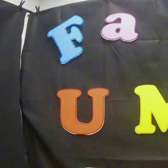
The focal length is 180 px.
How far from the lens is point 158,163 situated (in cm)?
74.9

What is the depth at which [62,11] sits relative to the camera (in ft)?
3.796

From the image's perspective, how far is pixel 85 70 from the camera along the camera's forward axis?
1.008 metres

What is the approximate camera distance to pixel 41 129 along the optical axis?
1003 mm

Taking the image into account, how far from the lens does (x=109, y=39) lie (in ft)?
3.253

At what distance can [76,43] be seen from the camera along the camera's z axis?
3.503 ft

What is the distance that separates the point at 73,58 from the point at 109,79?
282 mm

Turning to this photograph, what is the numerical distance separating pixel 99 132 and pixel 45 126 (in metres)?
0.339

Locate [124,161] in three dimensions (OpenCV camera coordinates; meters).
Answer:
(0.206, 0.470, 0.817)

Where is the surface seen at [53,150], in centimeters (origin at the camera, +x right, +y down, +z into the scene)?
(-19.4, 44.3, 95.8)

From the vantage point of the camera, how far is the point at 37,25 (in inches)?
47.81

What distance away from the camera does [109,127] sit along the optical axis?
2.904ft

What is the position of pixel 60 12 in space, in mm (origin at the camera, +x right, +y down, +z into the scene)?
(-190, -589, 1160)

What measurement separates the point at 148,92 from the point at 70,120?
46.7 centimetres

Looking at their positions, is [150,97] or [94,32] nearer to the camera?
[150,97]

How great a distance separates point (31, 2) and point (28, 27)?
0.494 meters

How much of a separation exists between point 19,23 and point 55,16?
0.275 metres

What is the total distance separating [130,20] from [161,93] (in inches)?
20.96

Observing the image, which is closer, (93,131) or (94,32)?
(93,131)

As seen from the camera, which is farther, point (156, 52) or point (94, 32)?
point (94, 32)

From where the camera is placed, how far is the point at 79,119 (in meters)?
0.954
